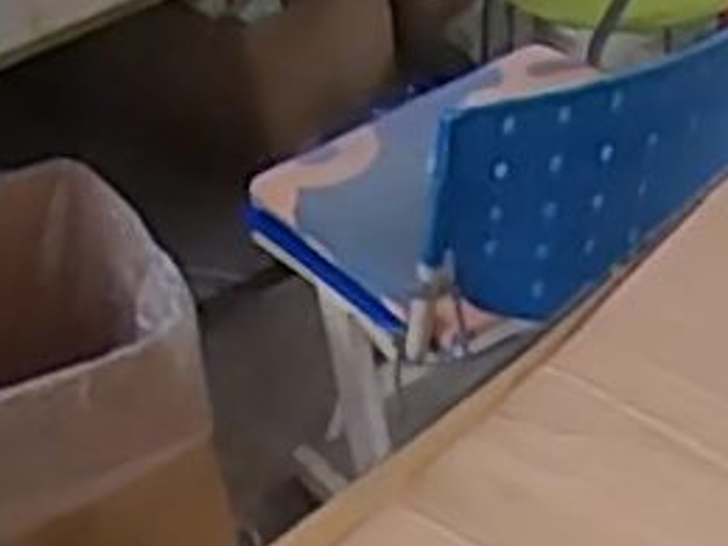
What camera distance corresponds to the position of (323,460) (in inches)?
76.03

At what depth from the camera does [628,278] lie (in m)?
0.869

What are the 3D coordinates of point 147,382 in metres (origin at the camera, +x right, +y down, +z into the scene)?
(-0.210, 0.106, 1.544)

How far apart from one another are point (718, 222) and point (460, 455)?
0.210 metres

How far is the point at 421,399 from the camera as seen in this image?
5.087 ft

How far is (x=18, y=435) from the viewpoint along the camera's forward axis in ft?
4.980

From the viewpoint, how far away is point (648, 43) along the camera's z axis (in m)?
2.046

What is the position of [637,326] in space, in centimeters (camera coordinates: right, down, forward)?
(14.5, 2.8, 84.1)

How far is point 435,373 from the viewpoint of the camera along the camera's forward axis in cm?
149.2

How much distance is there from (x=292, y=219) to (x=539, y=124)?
46.0 centimetres

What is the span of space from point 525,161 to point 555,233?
0.094 meters

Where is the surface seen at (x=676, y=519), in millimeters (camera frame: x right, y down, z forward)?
(150, 119, 755)

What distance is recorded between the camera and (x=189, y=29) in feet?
7.845

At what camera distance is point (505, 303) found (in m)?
1.408

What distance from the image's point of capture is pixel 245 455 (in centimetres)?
194.7
